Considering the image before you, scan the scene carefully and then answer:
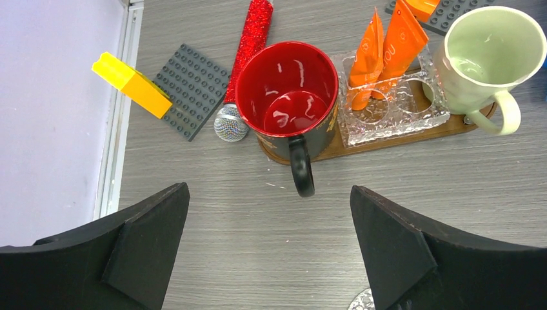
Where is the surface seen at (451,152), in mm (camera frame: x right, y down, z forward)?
(231, -5, 360)

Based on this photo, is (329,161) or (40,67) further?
(40,67)

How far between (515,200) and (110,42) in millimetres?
716

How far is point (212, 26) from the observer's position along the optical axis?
487 millimetres

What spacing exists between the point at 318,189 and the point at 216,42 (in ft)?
1.00

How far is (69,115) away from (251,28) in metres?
0.33

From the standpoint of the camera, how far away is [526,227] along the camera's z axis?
32.4 centimetres

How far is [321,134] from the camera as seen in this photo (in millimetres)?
291

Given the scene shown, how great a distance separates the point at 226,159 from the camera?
42.0 centimetres

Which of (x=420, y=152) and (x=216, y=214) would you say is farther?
(x=216, y=214)

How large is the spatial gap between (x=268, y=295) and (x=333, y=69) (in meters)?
0.29

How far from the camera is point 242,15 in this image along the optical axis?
48.0 centimetres

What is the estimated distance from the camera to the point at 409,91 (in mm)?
290

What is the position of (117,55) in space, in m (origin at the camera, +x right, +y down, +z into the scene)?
(-0.316, -0.201, 0.558)

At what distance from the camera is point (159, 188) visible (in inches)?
16.95

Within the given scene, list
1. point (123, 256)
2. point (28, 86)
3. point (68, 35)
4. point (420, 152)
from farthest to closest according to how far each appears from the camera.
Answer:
1. point (68, 35)
2. point (28, 86)
3. point (420, 152)
4. point (123, 256)

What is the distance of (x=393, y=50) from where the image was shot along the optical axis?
0.26m

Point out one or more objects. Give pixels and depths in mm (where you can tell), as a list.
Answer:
- glass holder (393, 109)
- red mug (287, 90): 371 mm
- yellow block (132, 84): 369 mm
- green mug (484, 55): 326 mm
- brown tray (413, 137)
